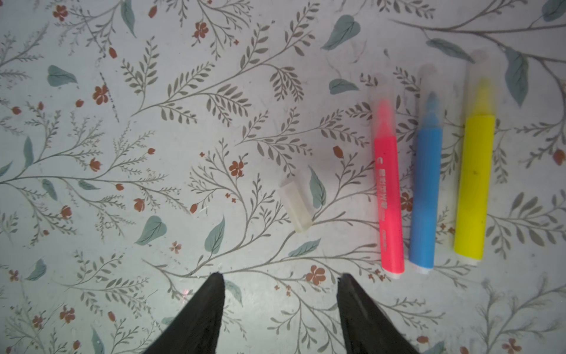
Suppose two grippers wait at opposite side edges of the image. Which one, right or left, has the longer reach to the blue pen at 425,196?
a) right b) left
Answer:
b
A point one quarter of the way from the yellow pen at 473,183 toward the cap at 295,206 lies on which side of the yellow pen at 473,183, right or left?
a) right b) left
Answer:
b
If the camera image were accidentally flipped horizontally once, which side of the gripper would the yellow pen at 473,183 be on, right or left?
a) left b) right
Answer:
a
